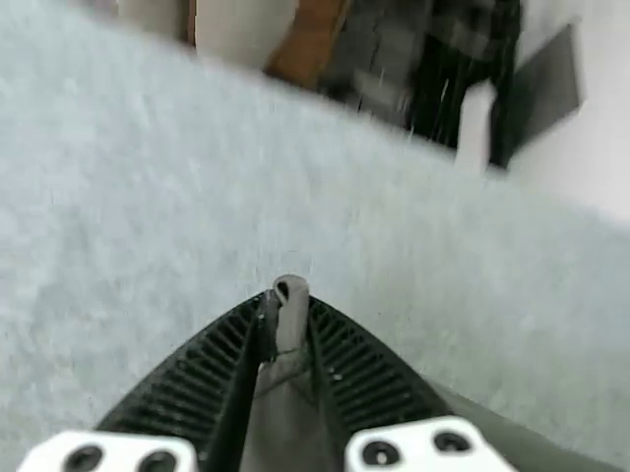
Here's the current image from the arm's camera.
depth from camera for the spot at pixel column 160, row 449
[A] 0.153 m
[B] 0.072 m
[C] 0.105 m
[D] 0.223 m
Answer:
[B]
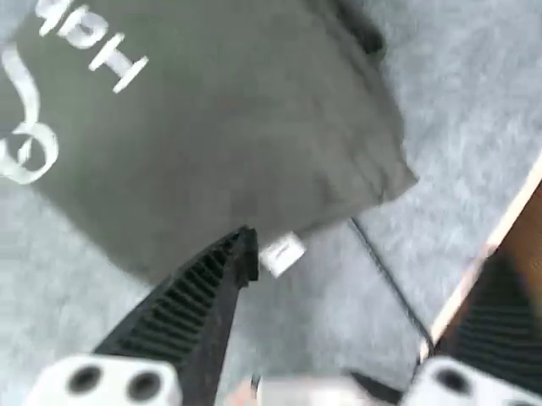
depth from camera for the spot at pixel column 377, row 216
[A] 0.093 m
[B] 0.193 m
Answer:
[B]
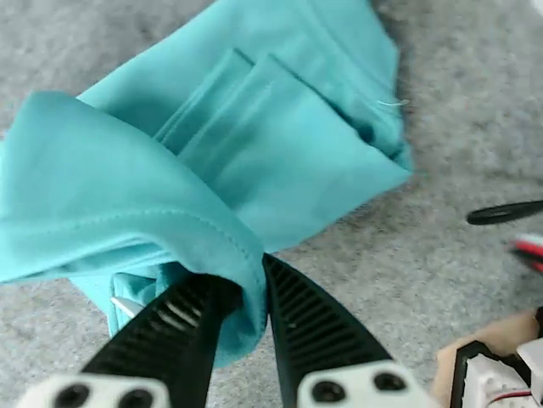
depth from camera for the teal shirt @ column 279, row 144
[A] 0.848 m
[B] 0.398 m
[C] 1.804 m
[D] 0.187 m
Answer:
[D]
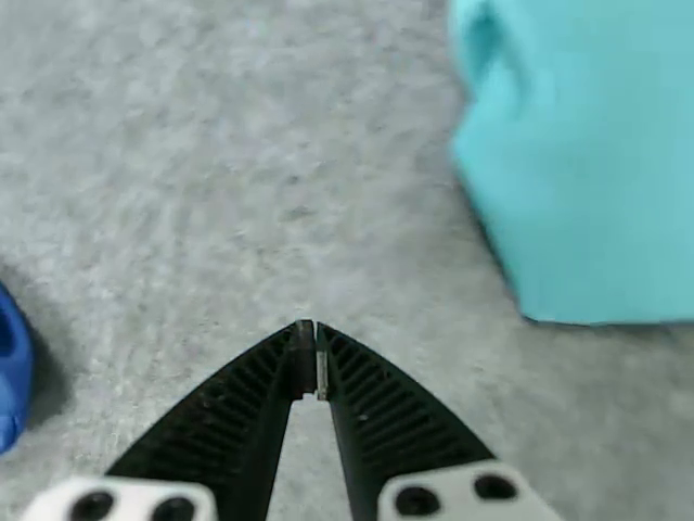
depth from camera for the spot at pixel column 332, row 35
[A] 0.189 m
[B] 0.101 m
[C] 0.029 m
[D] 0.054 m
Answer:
[A]
